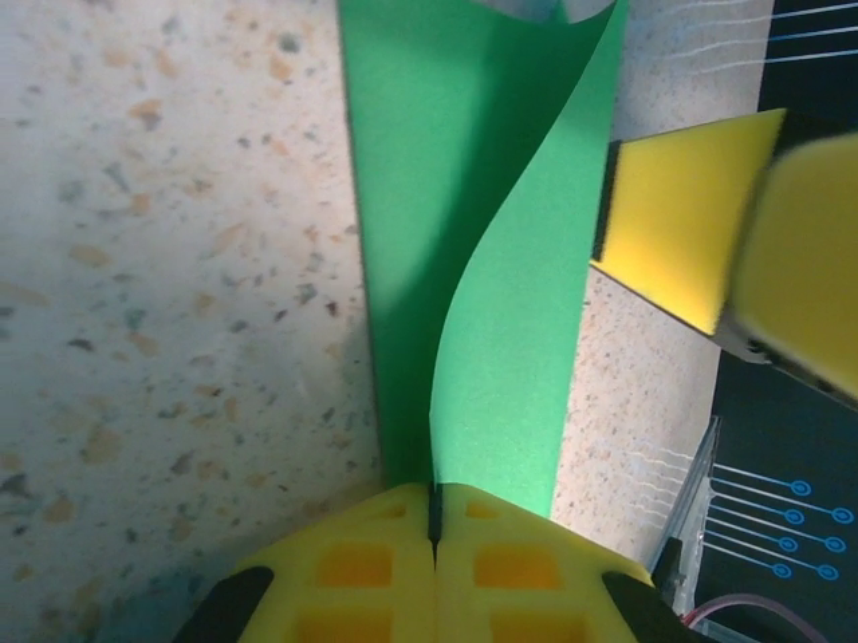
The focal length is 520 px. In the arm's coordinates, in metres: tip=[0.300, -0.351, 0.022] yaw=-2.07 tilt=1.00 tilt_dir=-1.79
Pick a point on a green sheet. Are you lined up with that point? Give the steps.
Green sheet: pixel (480, 107)
Spot straight below the gripper: (394, 495)
Error right in the image ≈ 0.016 m
Error up in the image ≈ 0.070 m
Image right, in the arm's axes = (cos(yaw), sin(yaw)) = (cos(-2.07), sin(-2.07)) = (-0.479, -0.878)
Image up, in the arm's axes = (-sin(yaw), cos(yaw)) = (0.878, -0.479)
Move = error right · image right + error up · image up = 0.016 · (-0.479, -0.878) + 0.070 · (0.878, -0.479) = (0.054, -0.048) m
Goal = tip + move = (0.300, -0.351) + (0.054, -0.048) = (0.354, -0.399) m
Distance to move = √(0.054² + (-0.048)²) = 0.072 m
Lined up (within 0.02 m)? 0.072 ≥ 0.02, so no
